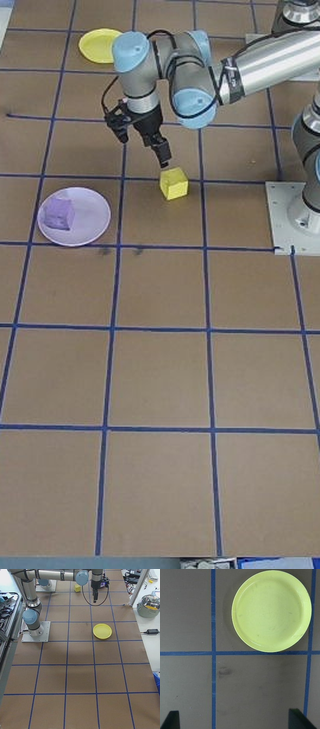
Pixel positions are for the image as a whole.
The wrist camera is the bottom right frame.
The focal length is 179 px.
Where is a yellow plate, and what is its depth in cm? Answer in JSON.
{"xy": [272, 610], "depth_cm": 42.6}
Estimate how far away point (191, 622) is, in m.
0.428
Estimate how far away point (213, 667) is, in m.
0.444
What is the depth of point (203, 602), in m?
0.422
